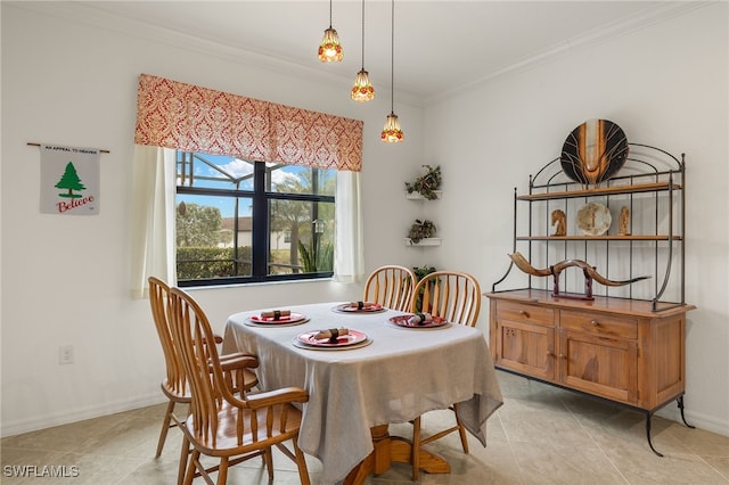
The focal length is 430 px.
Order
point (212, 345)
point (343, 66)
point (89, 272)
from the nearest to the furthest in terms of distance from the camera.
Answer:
1. point (212, 345)
2. point (89, 272)
3. point (343, 66)

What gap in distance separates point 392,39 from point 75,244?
2.65 m

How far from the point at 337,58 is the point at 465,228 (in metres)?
2.64

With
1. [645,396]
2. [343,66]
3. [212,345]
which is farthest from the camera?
[343,66]

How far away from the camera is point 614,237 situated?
9.25 ft

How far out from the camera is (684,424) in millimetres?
2695

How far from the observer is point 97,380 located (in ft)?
9.34

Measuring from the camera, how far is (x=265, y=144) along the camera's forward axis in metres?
3.50

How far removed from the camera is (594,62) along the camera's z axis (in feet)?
10.5

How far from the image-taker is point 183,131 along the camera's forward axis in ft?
10.2

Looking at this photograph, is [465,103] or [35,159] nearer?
[35,159]

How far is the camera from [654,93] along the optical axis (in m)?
2.88

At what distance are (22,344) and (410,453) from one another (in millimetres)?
2419

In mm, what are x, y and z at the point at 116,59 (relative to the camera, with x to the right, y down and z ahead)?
(-1697, -1252, 2912)

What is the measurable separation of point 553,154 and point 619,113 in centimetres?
54

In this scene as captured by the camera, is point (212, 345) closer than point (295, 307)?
Yes

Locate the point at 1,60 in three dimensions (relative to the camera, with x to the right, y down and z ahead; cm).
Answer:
(-217, -109, 254)

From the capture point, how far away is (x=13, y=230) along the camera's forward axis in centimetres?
258

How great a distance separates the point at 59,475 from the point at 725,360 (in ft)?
12.4

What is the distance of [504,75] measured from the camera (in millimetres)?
3807

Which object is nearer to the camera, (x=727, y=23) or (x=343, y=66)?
(x=727, y=23)

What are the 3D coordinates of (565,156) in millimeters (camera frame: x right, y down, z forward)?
(1523, -651, 3221)

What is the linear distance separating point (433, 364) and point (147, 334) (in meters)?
2.22
